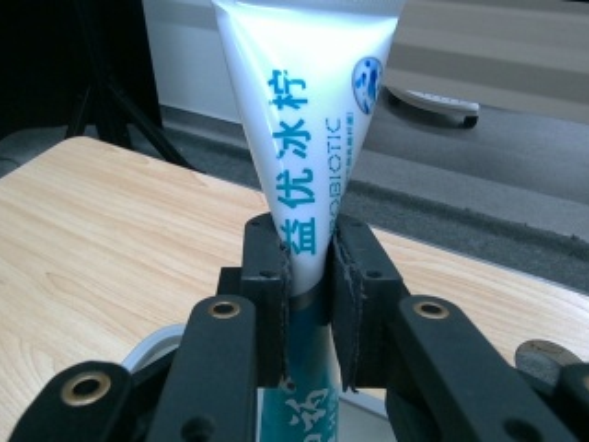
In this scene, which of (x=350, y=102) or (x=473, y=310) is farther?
(x=473, y=310)

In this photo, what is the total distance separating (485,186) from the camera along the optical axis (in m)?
1.422

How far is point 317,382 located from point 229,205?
0.321 meters

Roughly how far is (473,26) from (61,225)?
1117 mm

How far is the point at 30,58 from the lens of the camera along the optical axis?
126.4cm

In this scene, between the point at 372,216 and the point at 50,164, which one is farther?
the point at 372,216

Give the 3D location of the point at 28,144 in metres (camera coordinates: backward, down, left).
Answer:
(-1.500, -0.301, 1.048)

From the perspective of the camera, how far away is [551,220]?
1308 millimetres

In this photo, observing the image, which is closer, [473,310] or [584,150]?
[473,310]

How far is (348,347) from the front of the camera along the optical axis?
0.266 feet

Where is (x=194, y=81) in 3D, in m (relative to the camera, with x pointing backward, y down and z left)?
(-1.542, -0.545, 0.394)

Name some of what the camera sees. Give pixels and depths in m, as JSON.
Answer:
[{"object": "white toothpaste tube", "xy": [306, 120], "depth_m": 0.084}]

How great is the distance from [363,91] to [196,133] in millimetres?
1650

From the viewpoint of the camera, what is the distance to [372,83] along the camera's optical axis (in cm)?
8.6

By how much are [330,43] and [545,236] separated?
1.393 meters

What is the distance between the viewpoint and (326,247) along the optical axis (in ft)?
0.301

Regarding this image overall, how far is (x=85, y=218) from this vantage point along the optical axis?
0.384 m

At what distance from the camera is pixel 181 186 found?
425mm
